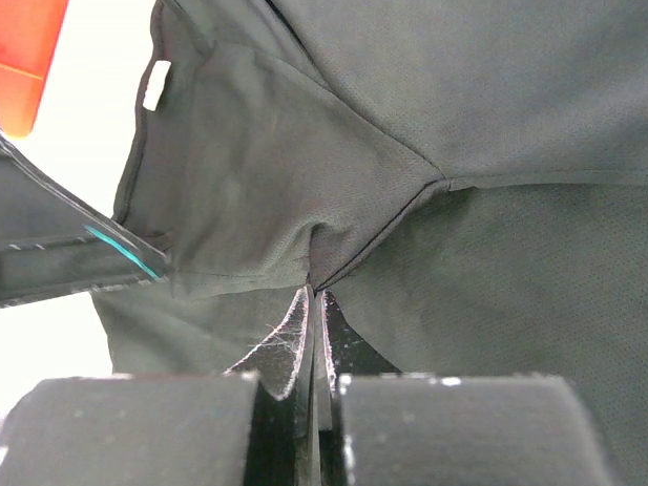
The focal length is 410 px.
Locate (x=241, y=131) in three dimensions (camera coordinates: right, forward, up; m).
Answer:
(-0.046, 0.228, 0.062)

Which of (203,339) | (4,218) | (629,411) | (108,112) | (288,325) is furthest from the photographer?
(108,112)

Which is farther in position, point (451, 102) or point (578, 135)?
point (451, 102)

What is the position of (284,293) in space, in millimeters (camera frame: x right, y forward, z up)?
(-21, 212, -26)

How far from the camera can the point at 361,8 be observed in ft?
0.64

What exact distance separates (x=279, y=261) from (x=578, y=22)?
15.8 cm

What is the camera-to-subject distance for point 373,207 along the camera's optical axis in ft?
0.60

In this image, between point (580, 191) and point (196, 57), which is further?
point (196, 57)

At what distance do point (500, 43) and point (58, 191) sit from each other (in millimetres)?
197

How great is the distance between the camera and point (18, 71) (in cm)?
30.6

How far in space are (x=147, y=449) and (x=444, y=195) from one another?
162mm

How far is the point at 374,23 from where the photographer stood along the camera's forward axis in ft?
0.63

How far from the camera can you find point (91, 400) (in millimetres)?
33

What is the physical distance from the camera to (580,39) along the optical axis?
0.498ft

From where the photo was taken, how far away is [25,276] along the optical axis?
0.17 m

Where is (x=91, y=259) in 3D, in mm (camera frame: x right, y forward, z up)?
(-109, 190, -8)

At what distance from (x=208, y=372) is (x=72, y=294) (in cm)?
8.8

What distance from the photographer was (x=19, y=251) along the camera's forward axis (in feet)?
0.56

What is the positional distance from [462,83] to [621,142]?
0.06 metres

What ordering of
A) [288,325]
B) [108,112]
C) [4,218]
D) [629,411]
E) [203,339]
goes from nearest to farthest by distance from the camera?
1. [288,325]
2. [629,411]
3. [4,218]
4. [203,339]
5. [108,112]

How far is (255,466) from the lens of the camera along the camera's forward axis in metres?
0.04

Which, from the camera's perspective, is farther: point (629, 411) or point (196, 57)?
point (196, 57)
